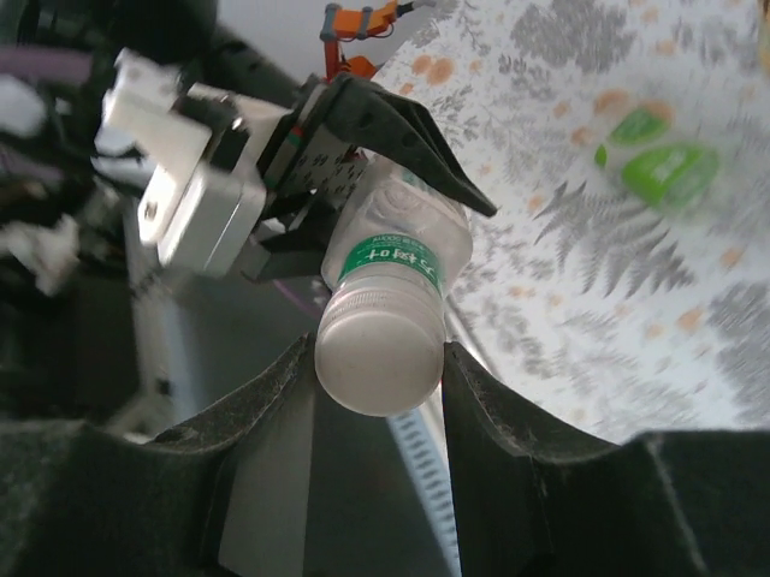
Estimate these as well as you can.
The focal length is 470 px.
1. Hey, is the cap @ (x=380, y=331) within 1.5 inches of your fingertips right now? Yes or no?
yes
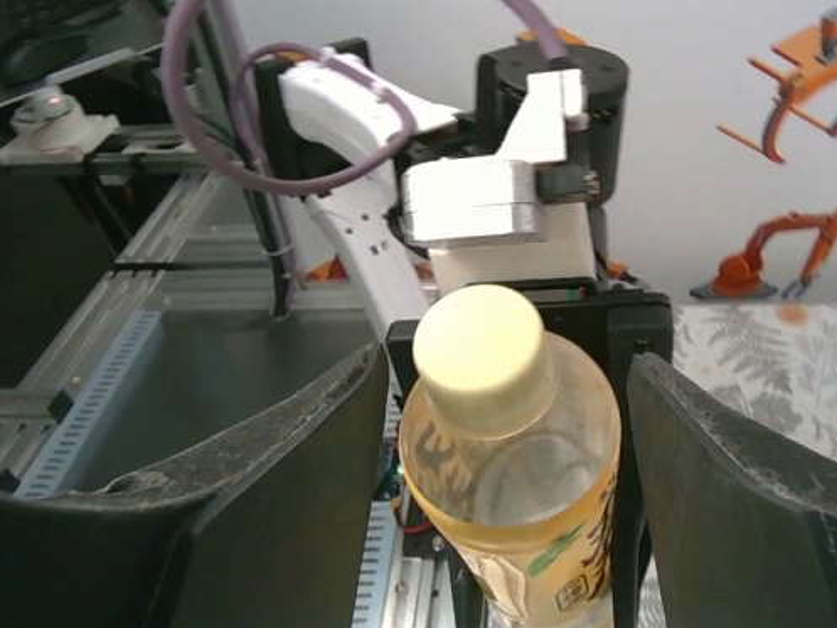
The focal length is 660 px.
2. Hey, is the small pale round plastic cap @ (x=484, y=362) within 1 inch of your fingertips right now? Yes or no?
yes
